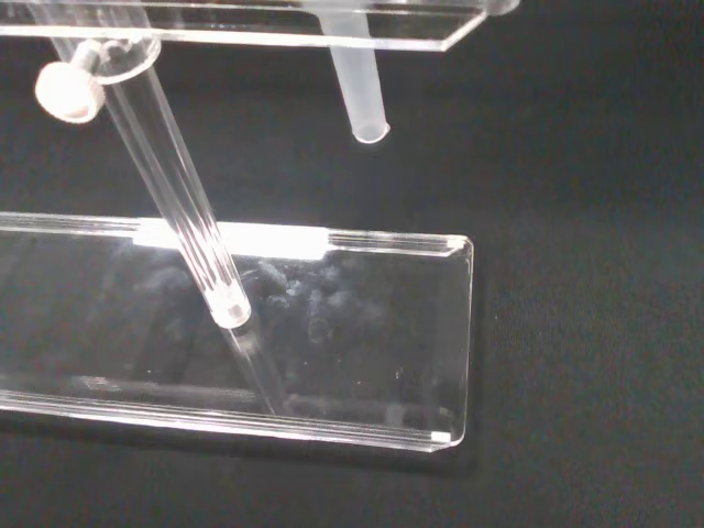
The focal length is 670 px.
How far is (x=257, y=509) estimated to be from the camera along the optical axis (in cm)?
24.2

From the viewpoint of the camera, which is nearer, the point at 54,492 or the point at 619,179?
the point at 54,492

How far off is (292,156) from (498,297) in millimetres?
131

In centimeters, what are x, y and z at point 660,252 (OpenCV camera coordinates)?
(13.2, -0.6, 29.2)

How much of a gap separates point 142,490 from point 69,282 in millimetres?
106

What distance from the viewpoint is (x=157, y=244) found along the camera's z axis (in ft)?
1.028

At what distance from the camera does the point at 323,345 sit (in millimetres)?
275

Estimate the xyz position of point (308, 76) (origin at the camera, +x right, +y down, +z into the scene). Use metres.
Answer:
(-0.026, -0.107, 0.381)

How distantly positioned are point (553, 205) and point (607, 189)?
2.7 centimetres

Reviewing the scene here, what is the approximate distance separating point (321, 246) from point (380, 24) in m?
0.193

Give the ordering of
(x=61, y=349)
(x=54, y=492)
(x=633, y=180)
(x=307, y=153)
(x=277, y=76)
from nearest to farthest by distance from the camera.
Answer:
(x=54, y=492)
(x=61, y=349)
(x=633, y=180)
(x=307, y=153)
(x=277, y=76)

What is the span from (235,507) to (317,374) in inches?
2.26

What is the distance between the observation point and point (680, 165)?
320 millimetres

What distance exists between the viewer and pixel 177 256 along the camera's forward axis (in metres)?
0.308

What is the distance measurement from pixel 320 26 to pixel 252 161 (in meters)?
0.233

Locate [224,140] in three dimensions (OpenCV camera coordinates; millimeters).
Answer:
(-69, -66, 356)

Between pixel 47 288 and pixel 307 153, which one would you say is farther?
pixel 307 153

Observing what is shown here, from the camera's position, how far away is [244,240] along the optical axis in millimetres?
310

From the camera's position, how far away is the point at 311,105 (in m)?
0.367

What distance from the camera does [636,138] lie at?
0.333 meters

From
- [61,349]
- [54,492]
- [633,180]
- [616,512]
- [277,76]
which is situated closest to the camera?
[616,512]

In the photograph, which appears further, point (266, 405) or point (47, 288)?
point (47, 288)

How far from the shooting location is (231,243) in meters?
0.310
